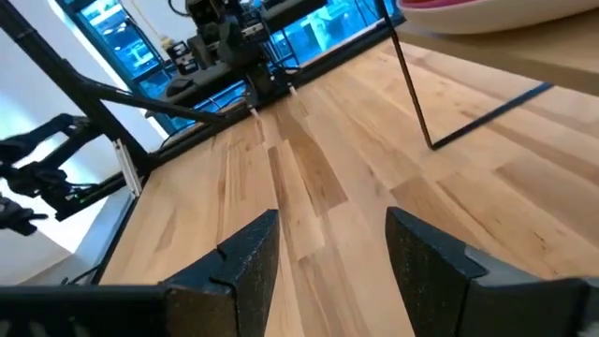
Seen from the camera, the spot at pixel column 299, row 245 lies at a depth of 34.1 cm.
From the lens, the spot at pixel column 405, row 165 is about 36.3 cm away.
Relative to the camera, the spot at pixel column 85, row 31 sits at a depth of 287.7 cm.
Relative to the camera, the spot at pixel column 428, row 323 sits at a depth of 7.6 cm.
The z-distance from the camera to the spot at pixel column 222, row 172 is 58.0 cm.
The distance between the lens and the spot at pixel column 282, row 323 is 27.6 cm.
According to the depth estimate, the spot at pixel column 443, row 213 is 28.7 cm from the camera.
